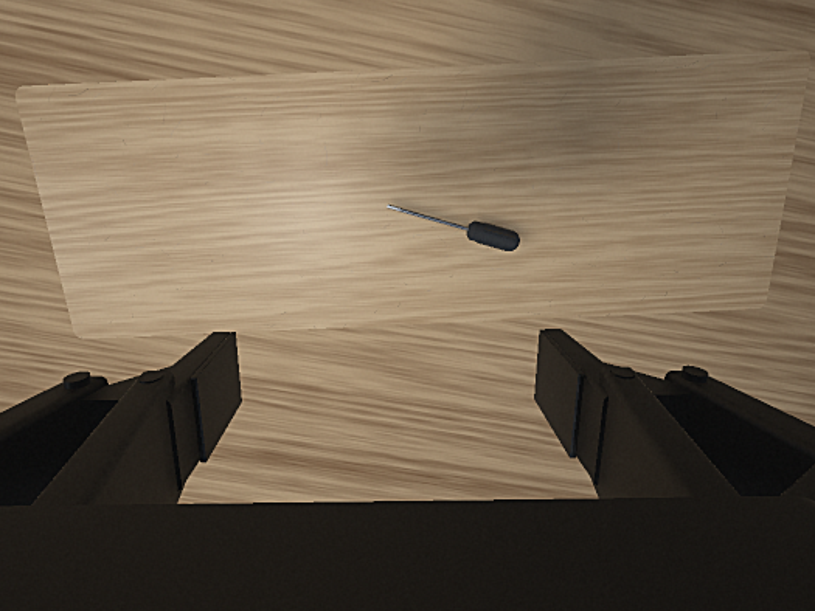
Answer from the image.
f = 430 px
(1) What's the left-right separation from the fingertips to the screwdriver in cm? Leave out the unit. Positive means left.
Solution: -6.8
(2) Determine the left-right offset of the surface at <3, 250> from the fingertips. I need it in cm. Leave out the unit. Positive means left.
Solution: +30.8
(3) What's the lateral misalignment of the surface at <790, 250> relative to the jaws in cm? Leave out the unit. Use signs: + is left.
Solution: -32.9
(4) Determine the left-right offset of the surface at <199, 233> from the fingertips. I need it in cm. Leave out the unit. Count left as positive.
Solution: +15.0
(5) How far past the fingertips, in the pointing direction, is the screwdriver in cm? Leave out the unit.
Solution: 20.9
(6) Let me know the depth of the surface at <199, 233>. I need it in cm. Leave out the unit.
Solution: 33.9
